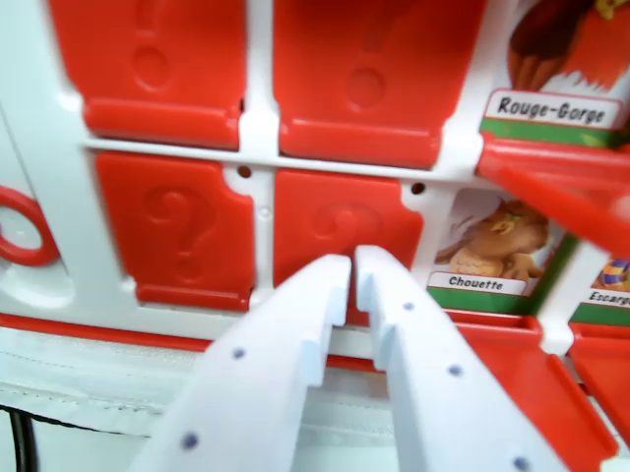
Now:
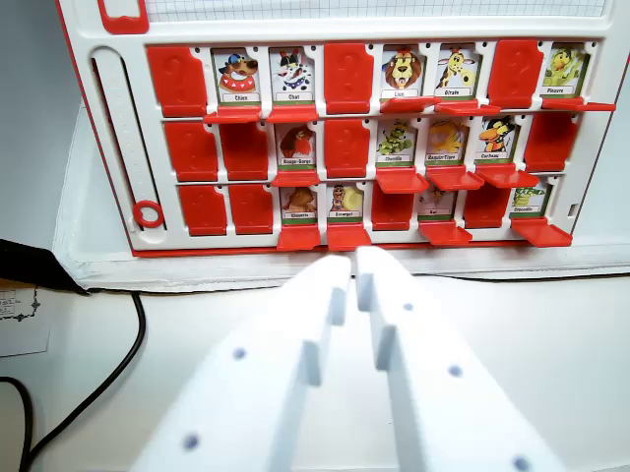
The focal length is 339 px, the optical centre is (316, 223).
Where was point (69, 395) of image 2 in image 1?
out of view
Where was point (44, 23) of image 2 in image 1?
out of view
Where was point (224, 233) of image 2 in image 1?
[242, 308]
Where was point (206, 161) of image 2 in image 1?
[194, 62]
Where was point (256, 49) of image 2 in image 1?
out of view
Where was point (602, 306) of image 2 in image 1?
out of view
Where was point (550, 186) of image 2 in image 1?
out of view
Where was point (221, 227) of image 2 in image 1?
[235, 294]
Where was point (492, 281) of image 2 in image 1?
out of view
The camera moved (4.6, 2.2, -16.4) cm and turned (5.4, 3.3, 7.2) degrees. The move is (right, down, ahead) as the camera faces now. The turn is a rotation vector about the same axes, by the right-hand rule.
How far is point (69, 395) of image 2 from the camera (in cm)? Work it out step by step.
Same point in image 1: out of view, so can't triangulate
Depth by eye ≈ 23.3 cm
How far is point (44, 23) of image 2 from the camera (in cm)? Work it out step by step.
Same point in image 1: out of view, so can't triangulate
Depth by eye ≈ 25.0 cm
